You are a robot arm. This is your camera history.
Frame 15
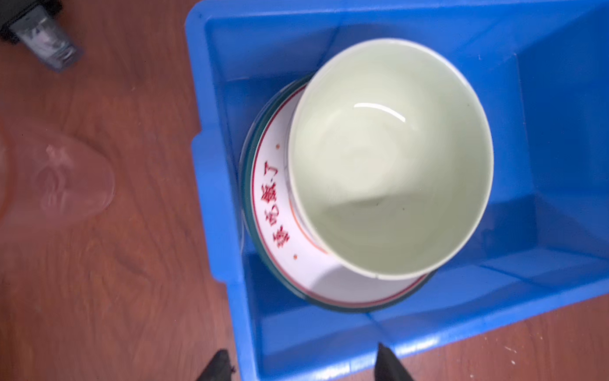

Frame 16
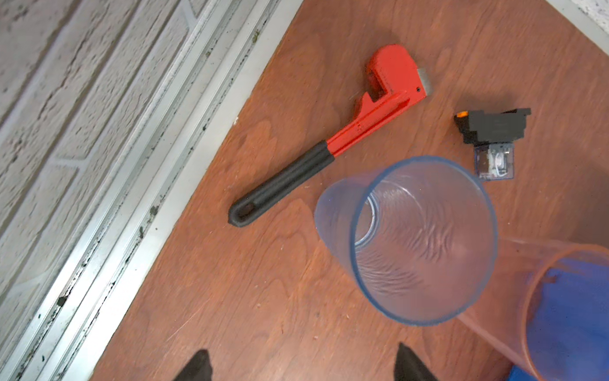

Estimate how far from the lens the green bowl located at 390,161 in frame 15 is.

approx. 24.8 cm

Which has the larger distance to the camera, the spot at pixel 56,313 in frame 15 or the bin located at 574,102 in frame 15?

the bin located at 574,102 in frame 15

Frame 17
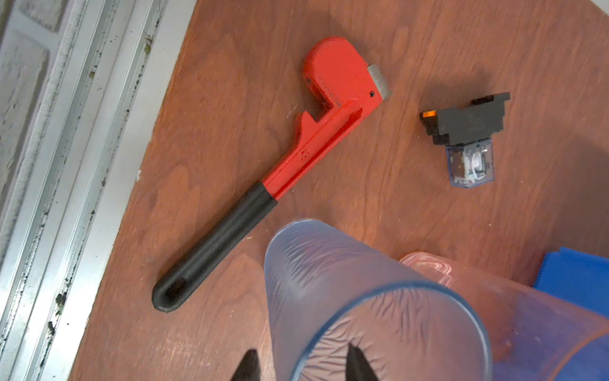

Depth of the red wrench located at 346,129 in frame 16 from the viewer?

approx. 27.7 cm

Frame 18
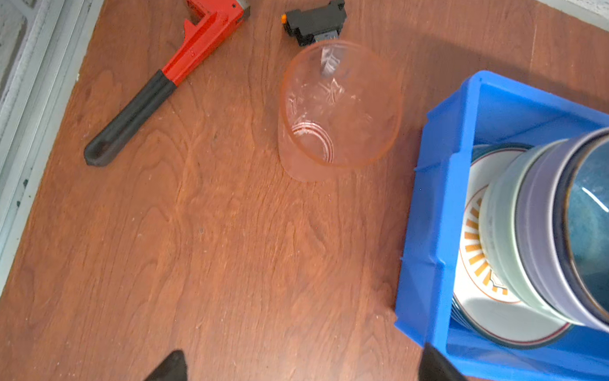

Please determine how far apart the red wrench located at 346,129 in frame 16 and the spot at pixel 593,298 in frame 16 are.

approx. 21.1 cm

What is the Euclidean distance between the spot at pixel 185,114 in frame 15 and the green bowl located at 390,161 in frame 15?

approx. 19.2 cm

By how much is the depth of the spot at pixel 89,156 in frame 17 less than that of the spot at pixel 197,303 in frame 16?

5.5 cm

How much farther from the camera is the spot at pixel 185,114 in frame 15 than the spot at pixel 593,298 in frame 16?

8.5 cm

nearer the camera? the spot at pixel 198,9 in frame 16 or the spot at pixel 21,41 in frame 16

the spot at pixel 21,41 in frame 16

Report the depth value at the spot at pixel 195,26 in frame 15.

approx. 18.6 cm

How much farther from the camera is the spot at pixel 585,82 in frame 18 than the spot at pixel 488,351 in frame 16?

9.9 cm

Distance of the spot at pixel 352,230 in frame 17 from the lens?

approx. 25.0 cm

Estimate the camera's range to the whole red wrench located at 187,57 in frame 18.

approx. 31.2 cm

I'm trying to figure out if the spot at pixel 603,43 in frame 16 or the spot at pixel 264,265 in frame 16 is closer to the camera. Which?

the spot at pixel 264,265 in frame 16

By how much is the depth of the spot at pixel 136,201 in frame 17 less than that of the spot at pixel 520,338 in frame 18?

8.9 cm

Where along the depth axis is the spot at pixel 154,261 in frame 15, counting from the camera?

approx. 27.3 cm

